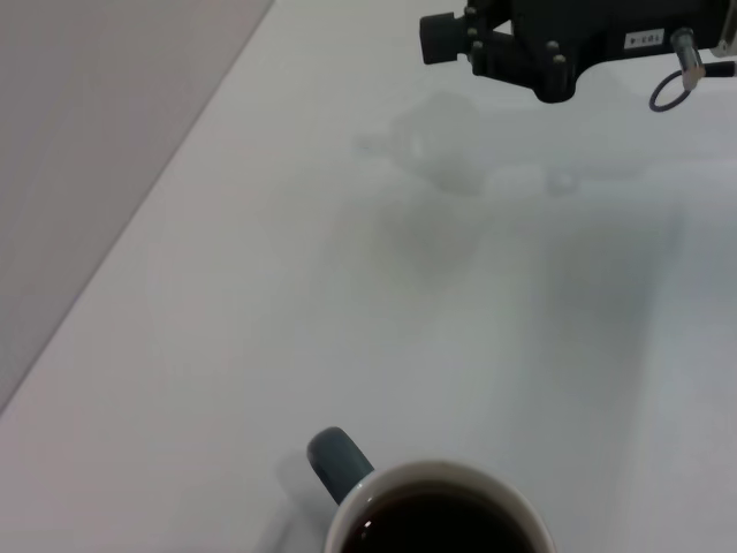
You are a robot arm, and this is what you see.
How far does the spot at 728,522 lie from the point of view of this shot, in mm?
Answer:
Around 353 millimetres.
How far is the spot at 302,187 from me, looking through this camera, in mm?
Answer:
Around 505 millimetres.
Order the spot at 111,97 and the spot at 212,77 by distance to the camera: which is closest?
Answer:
The spot at 111,97.
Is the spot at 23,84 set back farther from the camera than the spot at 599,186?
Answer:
No.
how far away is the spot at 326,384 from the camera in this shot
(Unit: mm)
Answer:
Around 418 millimetres.
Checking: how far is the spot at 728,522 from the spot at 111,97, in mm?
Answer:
Around 427 millimetres.
